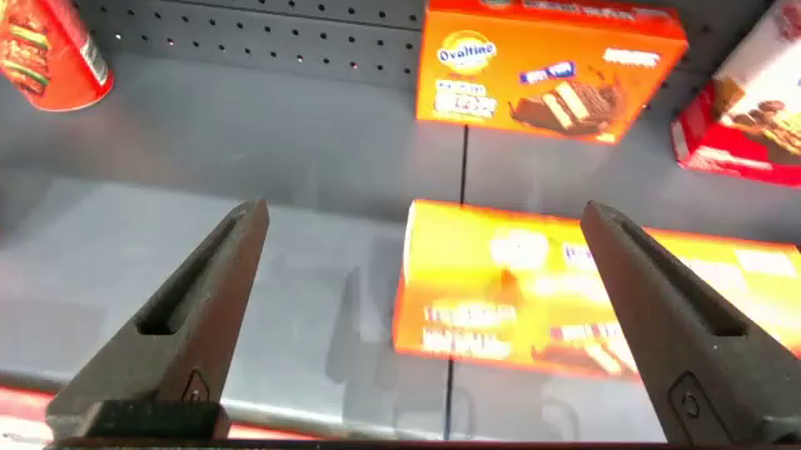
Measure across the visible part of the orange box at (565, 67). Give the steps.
Actual size: about 20.1 cm
Edge pixels: (422, 51), (662, 78)
Apparent size = sqrt((662 - 422)^2 + (78 - 51)^2) = 242 px
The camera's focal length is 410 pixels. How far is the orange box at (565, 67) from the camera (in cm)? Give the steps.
Depth = focal length * actual size / apparent size = 410 * 20.1 / 242 = 34.1 cm
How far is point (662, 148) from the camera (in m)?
0.391
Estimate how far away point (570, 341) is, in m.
0.221
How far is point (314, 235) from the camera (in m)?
0.315
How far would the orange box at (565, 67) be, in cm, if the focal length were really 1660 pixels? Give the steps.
Depth = focal length * actual size / apparent size = 1660 * 20.1 / 242 = 137.9 cm
